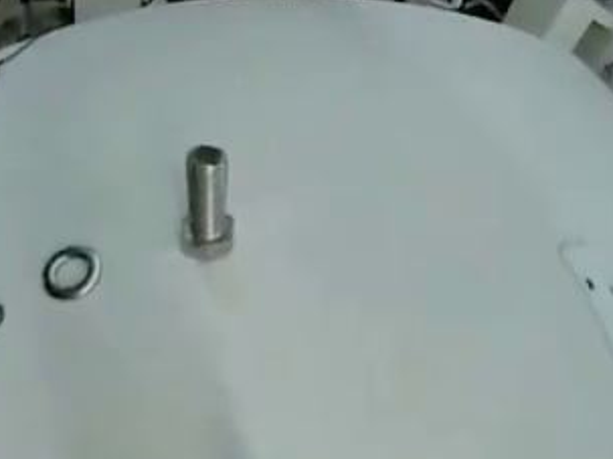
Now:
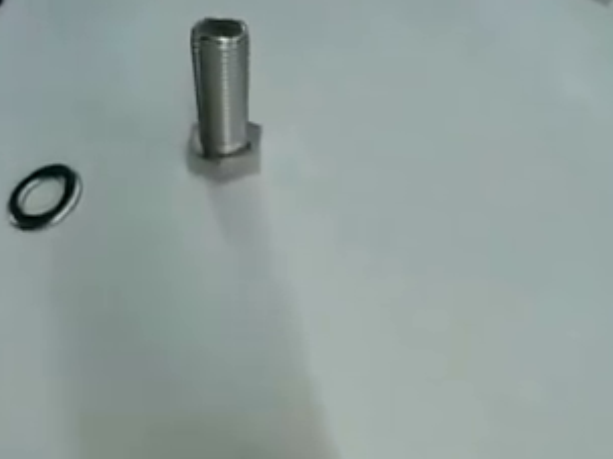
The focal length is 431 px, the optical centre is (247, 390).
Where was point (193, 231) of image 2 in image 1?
[190, 301]
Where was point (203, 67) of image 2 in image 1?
[193, 182]
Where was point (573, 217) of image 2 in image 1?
[485, 259]
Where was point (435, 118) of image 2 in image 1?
[370, 190]
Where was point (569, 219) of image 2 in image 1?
[481, 261]
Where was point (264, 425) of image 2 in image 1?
[250, 437]
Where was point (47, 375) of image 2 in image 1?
[91, 410]
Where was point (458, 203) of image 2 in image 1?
[385, 263]
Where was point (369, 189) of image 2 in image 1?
[317, 259]
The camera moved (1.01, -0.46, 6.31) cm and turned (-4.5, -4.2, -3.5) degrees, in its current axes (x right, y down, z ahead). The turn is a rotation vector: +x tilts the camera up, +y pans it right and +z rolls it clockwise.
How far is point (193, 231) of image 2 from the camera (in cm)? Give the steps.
Match in image 1: (190, 301)
Lens distortion: too large to triangulate
Depth by eye ≈ 15.6 cm
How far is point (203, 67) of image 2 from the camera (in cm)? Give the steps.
Match in image 1: (193, 182)
Lens distortion: too large to triangulate
Depth by eye ≈ 11.2 cm
